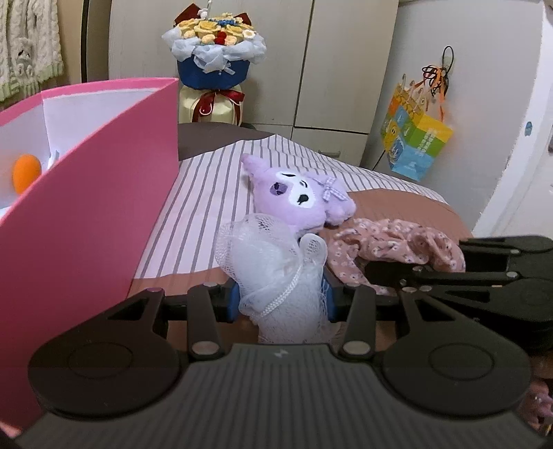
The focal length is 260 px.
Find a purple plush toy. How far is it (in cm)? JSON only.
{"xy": [306, 201], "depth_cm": 21.3}
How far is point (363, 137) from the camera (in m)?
1.044
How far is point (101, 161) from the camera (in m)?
0.105
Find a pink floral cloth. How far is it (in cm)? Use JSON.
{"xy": [392, 240], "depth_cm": 16.1}
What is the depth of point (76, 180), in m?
0.085
